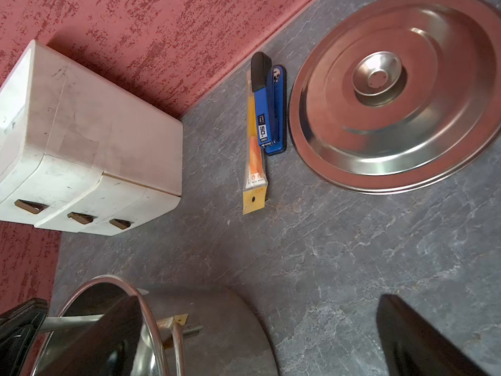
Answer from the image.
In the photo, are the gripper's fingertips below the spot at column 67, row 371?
No.
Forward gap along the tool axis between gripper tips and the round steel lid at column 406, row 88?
Roughly 246 millimetres.
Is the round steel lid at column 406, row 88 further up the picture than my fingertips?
Yes.
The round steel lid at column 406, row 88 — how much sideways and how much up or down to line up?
175 millimetres to the right and 27 millimetres up.
